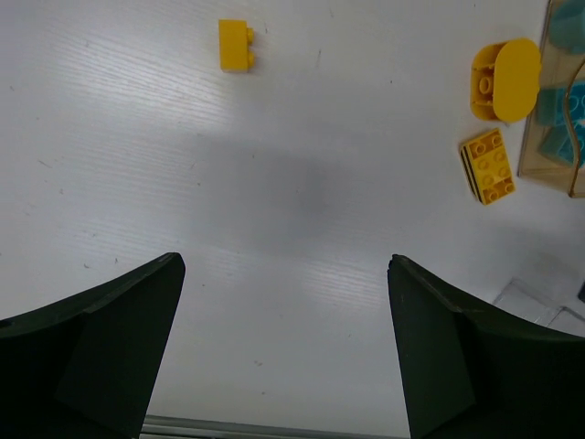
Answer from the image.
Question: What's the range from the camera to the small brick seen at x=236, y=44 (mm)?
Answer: Close to 247 millimetres.

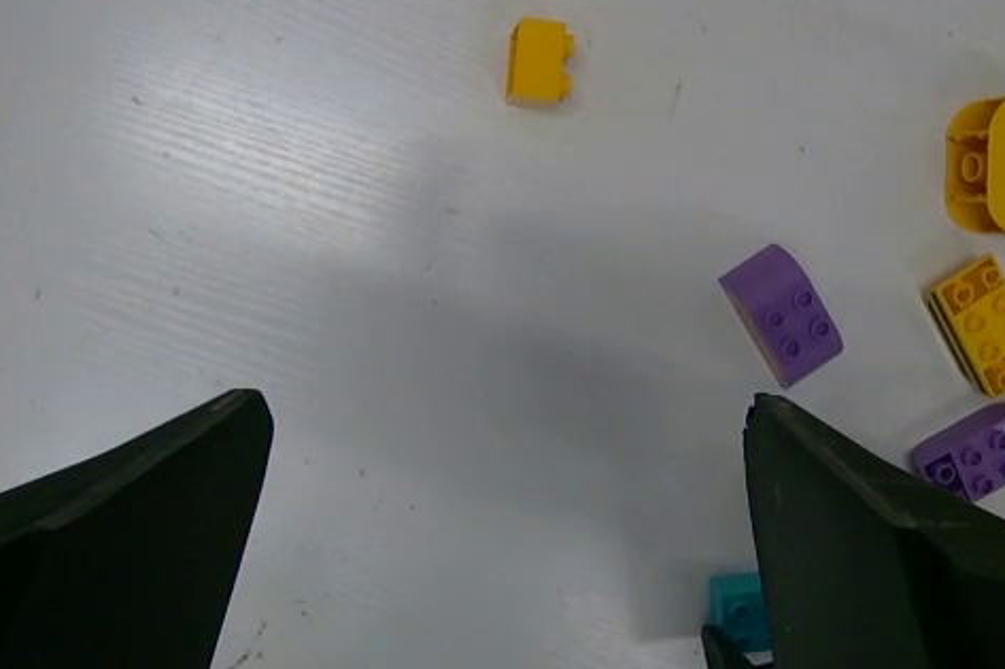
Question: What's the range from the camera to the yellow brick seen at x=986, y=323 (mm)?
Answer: Close to 386 millimetres.

